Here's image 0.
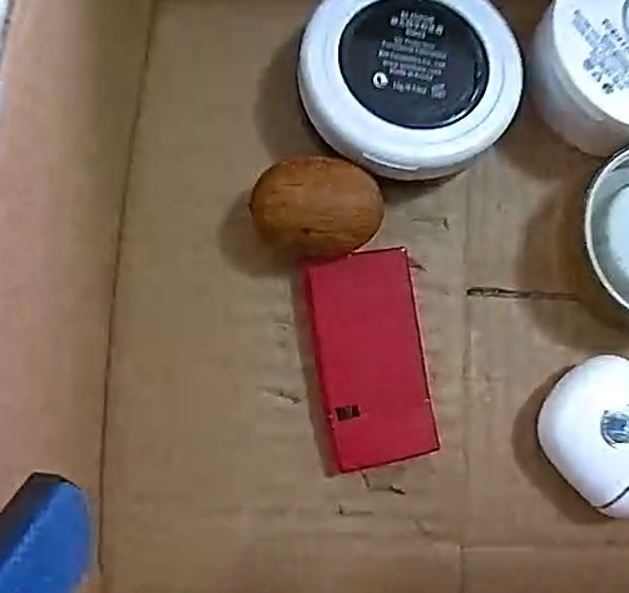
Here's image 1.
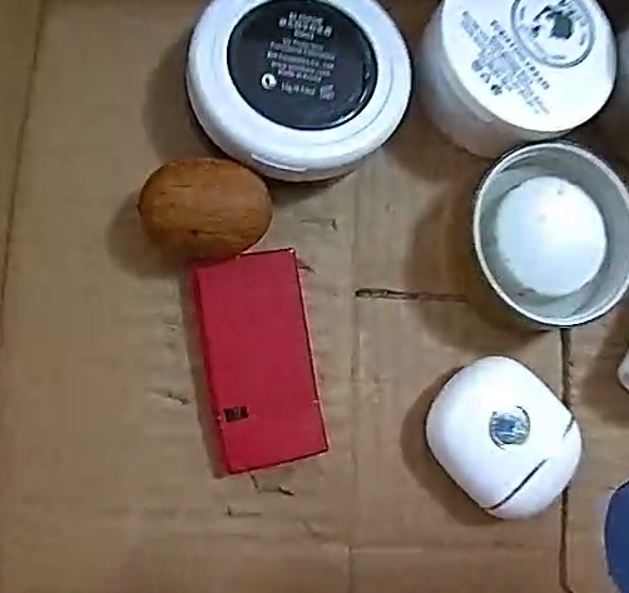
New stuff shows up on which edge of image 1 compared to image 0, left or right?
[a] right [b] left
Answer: a
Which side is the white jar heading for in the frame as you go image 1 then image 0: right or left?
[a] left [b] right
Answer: b
